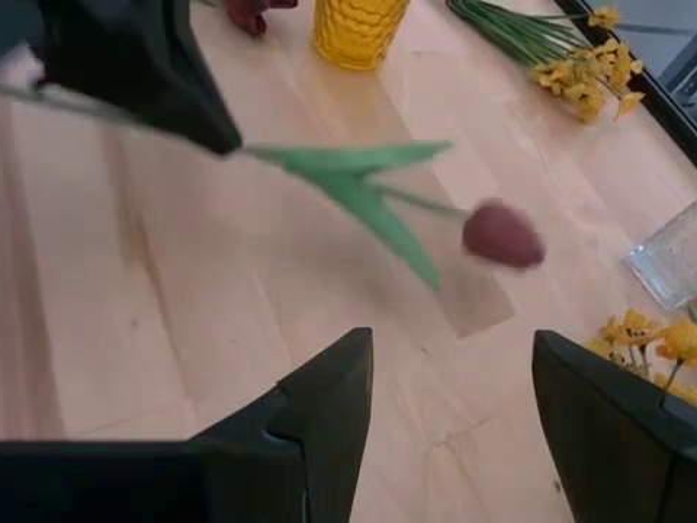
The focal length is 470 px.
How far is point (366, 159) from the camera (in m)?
0.27
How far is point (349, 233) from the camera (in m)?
0.28
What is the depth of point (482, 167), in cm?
35.9
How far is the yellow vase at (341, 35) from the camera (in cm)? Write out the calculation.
True span ≈ 6.3 cm
Endpoints: (312, 35), (394, 35)
Span in pixels = 394 − 312 = 82 px
Distance from the camera = focal length × true span ÷ span in pixels = 470 × 6.3 ÷ 82 = 36.1 cm
